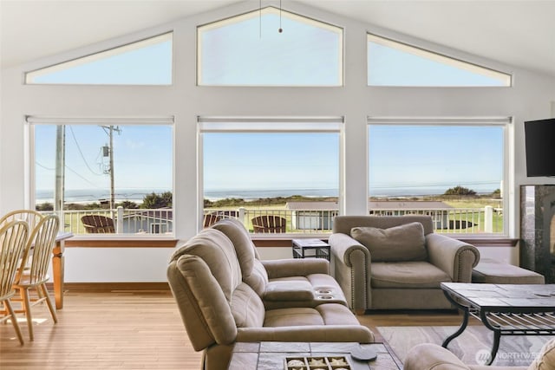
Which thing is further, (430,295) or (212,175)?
(212,175)

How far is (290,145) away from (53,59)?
295 centimetres

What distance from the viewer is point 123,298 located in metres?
4.37

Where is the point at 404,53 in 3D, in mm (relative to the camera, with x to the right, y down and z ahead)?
(1535, -1593, 4906)

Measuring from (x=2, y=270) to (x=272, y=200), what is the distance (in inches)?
113

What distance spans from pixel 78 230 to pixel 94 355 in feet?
7.79

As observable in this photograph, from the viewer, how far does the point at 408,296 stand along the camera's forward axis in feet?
12.2

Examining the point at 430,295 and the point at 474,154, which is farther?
the point at 474,154

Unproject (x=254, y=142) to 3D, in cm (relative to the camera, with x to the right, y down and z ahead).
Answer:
(-28, -52, 498)

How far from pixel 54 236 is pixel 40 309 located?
91 centimetres

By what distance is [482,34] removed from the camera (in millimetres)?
4281

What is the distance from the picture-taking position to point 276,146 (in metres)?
4.99

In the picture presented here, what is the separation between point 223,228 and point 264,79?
8.64ft

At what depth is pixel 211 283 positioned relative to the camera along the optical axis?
5.87 ft

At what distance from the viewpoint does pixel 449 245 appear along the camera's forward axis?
3.86m

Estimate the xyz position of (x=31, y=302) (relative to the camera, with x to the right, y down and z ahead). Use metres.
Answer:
(-2.49, 1.20, 4.12)

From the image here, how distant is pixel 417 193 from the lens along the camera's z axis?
498cm

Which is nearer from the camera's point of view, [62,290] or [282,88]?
[62,290]

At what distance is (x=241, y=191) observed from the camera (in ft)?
16.3

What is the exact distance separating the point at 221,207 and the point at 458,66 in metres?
3.34

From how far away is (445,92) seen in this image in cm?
483
